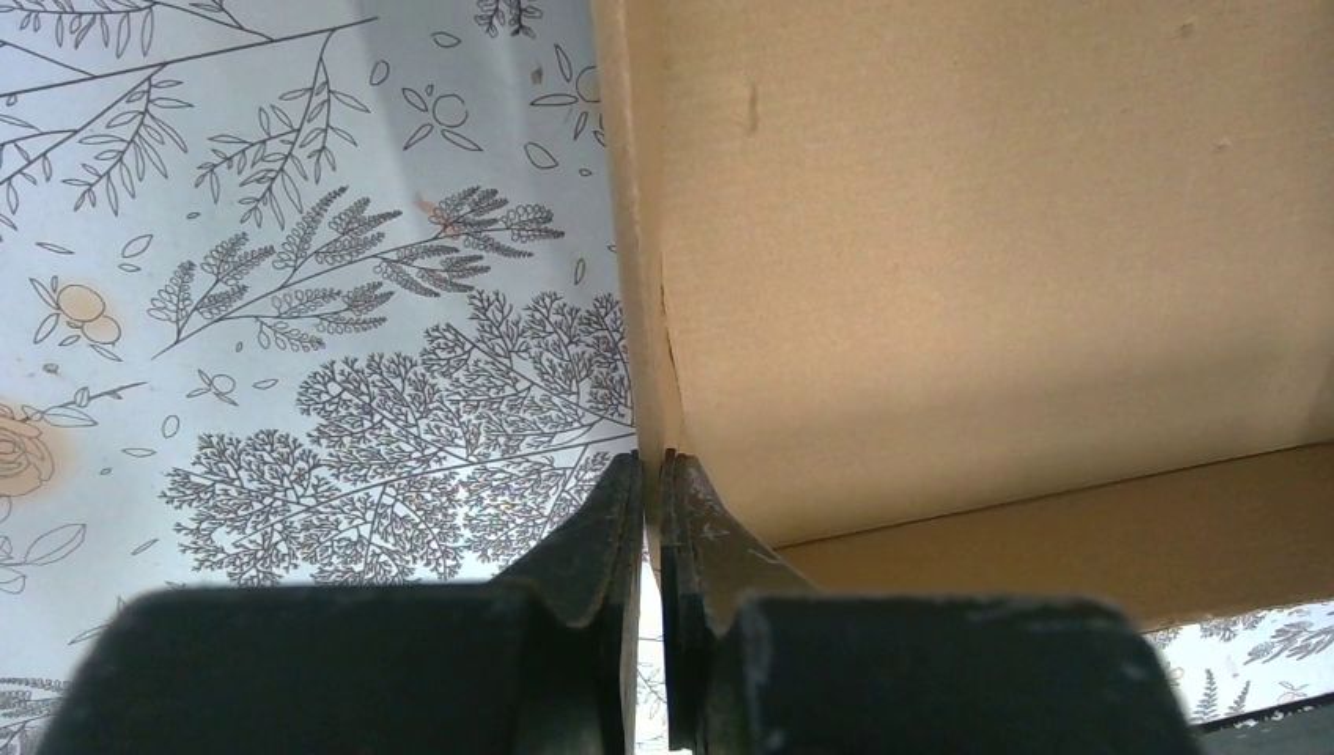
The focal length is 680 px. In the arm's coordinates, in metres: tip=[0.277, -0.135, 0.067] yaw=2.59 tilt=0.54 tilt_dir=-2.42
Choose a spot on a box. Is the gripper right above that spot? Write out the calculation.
Box: pixel (974, 203)
Where the gripper would land: (629, 380)
Error right in the picture ≈ 0.094 m
Error up in the picture ≈ 0.051 m
Picture right, in the arm's axes = (cos(yaw), sin(yaw)) = (cos(2.59), sin(2.59)) = (-0.852, 0.524)
Picture up, in the arm's axes = (-sin(yaw), cos(yaw)) = (-0.524, -0.852)
Move = error right · picture right + error up · picture up = 0.094 · (-0.852, 0.524) + 0.051 · (-0.524, -0.852) = (-0.107, 0.006) m
Target = tip + move = (0.277, -0.135) + (-0.107, 0.006) = (0.170, -0.129) m
Distance to move = √((-0.107)² + 0.006²) = 0.107 m
Lined up (within 0.02 m)? 0.107 ≥ 0.02, so no
